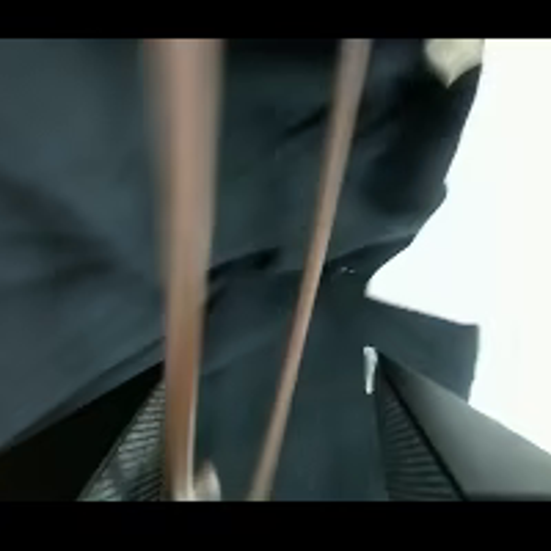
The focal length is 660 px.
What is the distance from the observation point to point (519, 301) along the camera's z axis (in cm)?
32.5

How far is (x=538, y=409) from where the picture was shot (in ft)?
1.117

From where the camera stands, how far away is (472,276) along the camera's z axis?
1.019 feet

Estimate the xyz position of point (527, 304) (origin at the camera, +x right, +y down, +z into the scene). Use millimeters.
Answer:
(123, 14, 327)

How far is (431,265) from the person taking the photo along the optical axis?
0.981ft

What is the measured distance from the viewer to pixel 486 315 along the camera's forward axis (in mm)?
318

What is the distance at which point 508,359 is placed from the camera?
0.328 metres

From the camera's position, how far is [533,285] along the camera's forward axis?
1.070 feet

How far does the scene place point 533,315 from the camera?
330 millimetres

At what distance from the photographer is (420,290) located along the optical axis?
0.299 m

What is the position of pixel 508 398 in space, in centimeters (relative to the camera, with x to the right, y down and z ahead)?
(11.5, 6.1, 33.1)

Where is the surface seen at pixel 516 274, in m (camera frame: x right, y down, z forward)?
(0.115, -0.001, 0.321)
